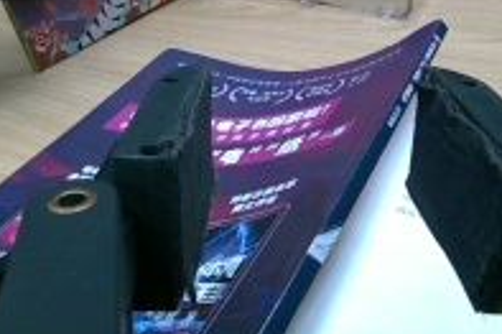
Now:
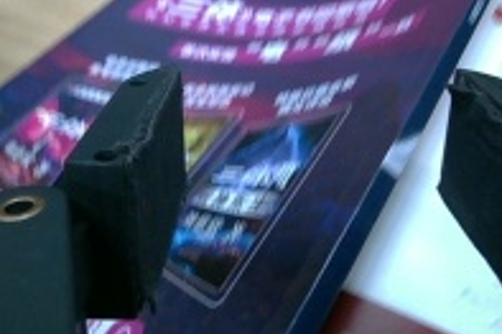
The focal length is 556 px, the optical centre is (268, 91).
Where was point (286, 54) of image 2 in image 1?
[243, 156]
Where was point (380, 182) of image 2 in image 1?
[306, 267]
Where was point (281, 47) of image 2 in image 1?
[239, 150]
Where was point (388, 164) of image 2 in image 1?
[312, 253]
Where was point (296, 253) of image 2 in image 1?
[236, 332]
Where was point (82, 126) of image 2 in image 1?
hidden
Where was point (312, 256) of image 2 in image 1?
[247, 333]
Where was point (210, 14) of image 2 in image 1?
hidden
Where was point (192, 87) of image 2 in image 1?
hidden
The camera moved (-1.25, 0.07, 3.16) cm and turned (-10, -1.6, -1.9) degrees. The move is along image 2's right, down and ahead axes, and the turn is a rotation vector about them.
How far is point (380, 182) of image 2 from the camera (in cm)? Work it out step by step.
Match in image 1: (306, 267)
Lens distortion: small
Without the rotation = (306, 267) rotated by (10, 1.6, 1.9) degrees = (316, 166)
Parallax in x = 316 − 380 = -64 px
Pixels from centre = 316 − 268 = 48 px
Depth = (focal length × move right − pixels from centre × move ahead) ÷ parallax = (556 × (-1.25) − 48 × 3.16) ÷ (-64) = (-695 − 151.68) ÷ (-64) = -846.68 ÷ (-64) = 13.2 cm
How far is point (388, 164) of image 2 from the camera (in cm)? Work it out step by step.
Match in image 1: (312, 253)
Lens distortion: small
Without the rotation = (312, 253) rotated by (10, 1.6, 1.9) degrees = (322, 154)
Parallax in x = 322 − 388 = -66 px
Pixels from centre = 322 − 268 = 54 px
Depth = (focal length × move right − pixels from centre × move ahead) ÷ parallax = (556 × (-1.25) − 54 × 3.16) ÷ (-66) = (-695 − 170.64) ÷ (-66) = -865.64 ÷ (-66) = 13.1 cm
